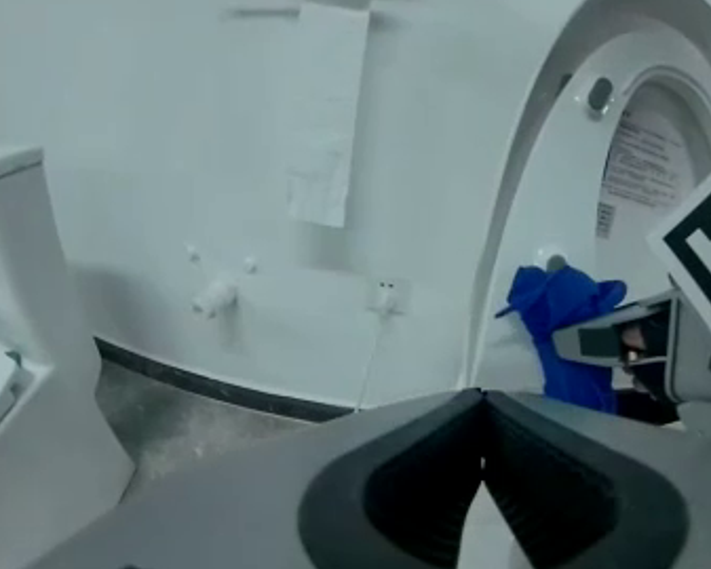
Q1. How much distance lies between the surface at 393,243 and the surface at 203,95, point to point? Measure in mm. Return JSON.
A1. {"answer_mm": 433}

Q2. Between the surface at 625,201 and the surface at 203,95, which is at greater depth? Return JSON.
A2. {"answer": "surface at 203,95"}

Q3. How much distance separates the camera from the surface at 220,258? Measure in mm. Return JSON.
A3. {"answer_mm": 689}

Q4. Who's farther from the camera here, the surface at 393,243 or the surface at 669,190? Return JSON.
A4. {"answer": "surface at 393,243"}

Q5. Next, the distance between the surface at 458,165 and the surface at 220,258. Measure in mm. Return JSON.
A5. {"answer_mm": 511}

Q6. How far from the surface at 625,201 is the surface at 669,190? Measure in mm. Return JSON.
A6. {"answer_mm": 72}

Q7. Determine whether the surface at 458,165 is located at a distance greater than 200 millimeters from the camera. Return JSON.
A7. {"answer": true}

